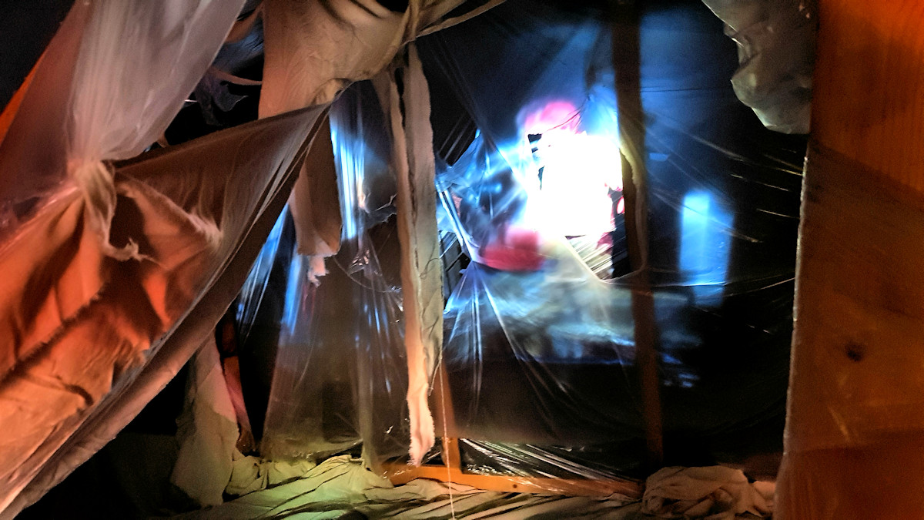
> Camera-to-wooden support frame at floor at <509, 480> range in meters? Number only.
2.62
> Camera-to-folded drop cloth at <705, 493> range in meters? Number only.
2.30
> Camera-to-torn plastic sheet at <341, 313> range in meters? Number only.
2.45
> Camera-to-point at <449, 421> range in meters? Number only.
2.60
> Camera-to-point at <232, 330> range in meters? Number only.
2.89
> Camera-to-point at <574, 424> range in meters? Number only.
2.48
